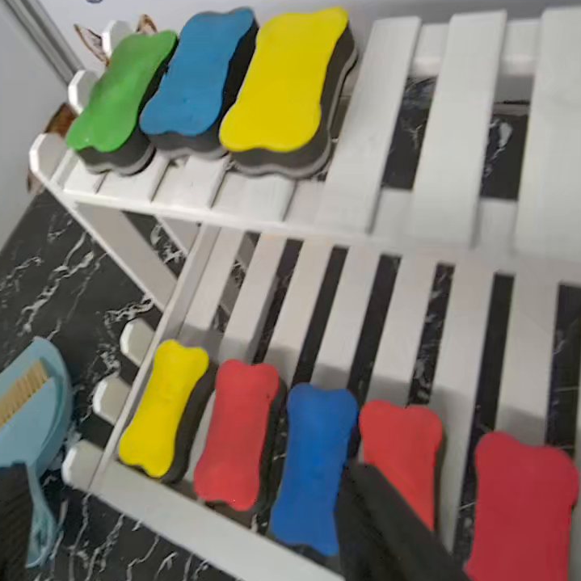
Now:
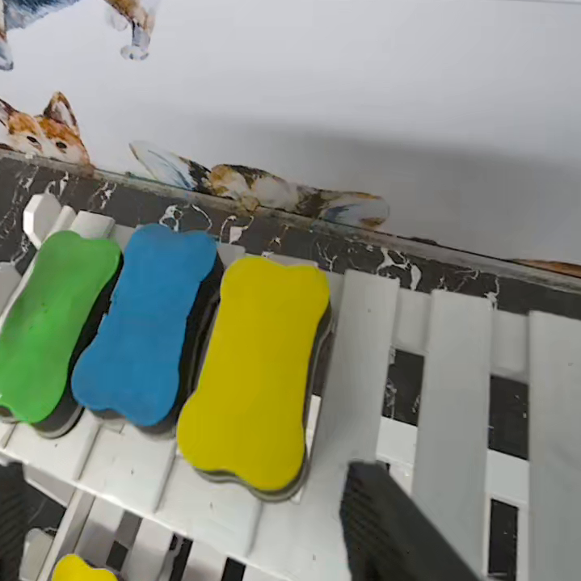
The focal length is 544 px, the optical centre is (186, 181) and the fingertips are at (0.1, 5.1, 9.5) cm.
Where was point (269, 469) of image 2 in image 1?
[290, 135]
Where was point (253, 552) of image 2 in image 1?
[287, 217]
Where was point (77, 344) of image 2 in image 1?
[143, 97]
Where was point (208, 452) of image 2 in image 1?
[244, 136]
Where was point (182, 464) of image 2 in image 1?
[230, 174]
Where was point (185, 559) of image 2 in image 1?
[267, 344]
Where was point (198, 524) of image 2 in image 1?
[244, 208]
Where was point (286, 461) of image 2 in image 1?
[304, 127]
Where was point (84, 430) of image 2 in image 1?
[156, 167]
